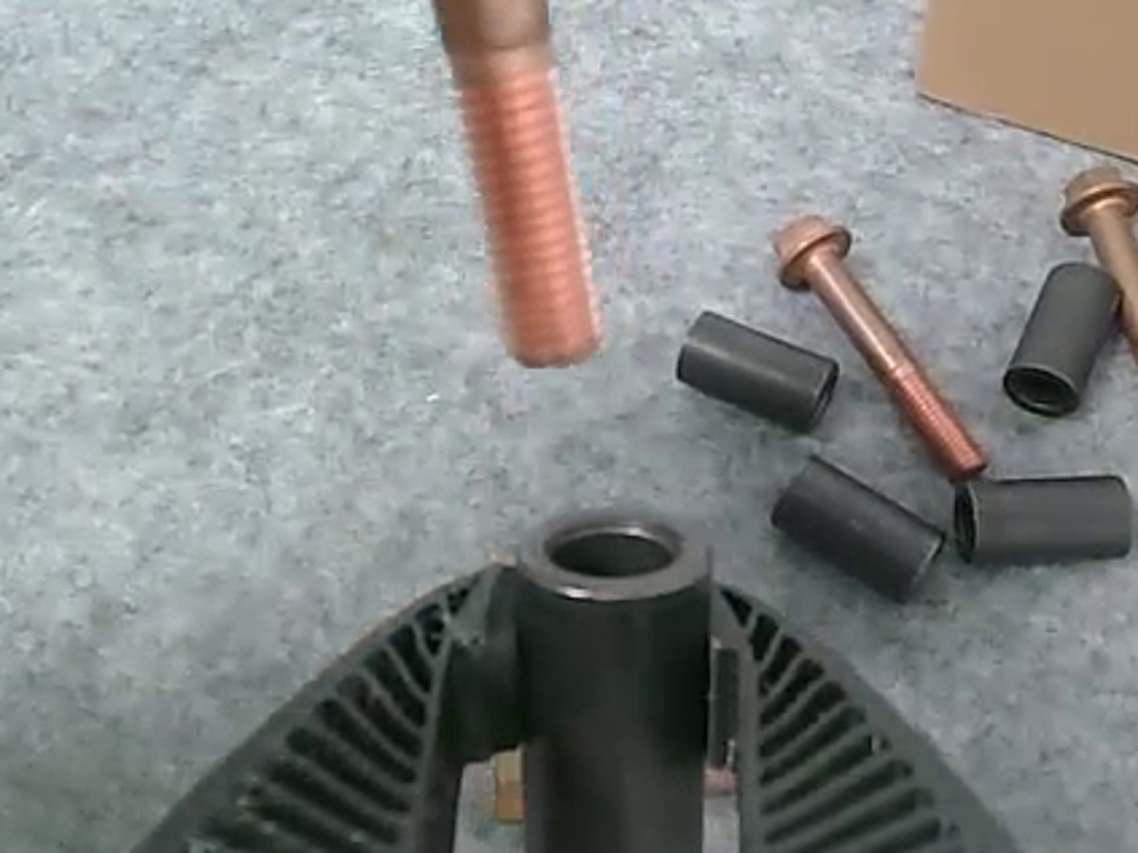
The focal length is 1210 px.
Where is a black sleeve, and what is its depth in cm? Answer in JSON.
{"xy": [609, 738], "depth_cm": 12.3}
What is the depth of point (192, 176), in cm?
33.0
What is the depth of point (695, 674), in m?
0.124
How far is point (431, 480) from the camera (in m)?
0.280
